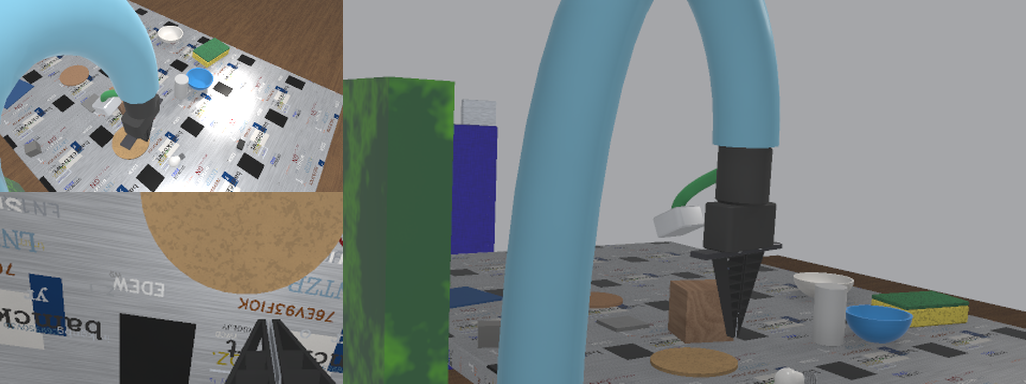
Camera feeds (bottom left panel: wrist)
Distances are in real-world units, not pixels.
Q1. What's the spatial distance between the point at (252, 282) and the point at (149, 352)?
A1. 75 mm

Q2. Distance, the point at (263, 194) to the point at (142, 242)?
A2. 63 mm

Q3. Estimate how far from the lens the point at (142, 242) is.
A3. 150 mm

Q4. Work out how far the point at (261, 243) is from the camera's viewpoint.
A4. 133 mm

